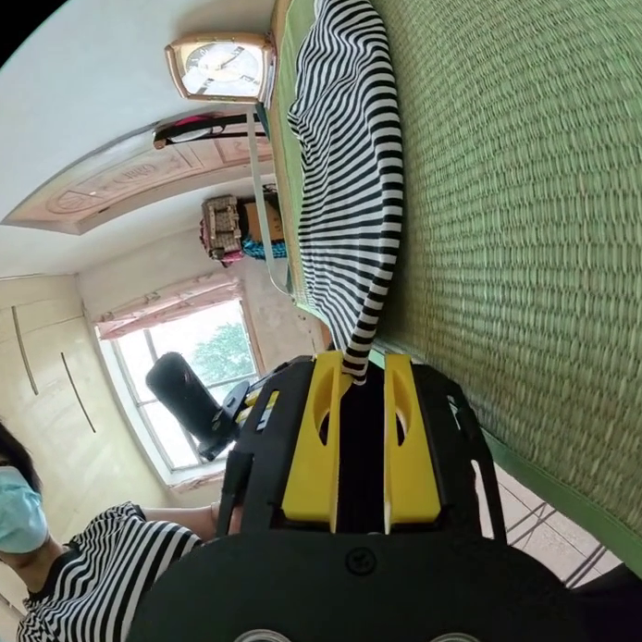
In camera coordinates, the point at (207,271) has a depth of 10.6 ft.
Relative to the camera, the point at (203,341) sits at a depth of 11.5 ft.
The z-distance from the camera to the point at (127,405) is 10.9 ft.
A straight line from the point at (127,405) to the point at (215,319) would be 6.8 ft long.
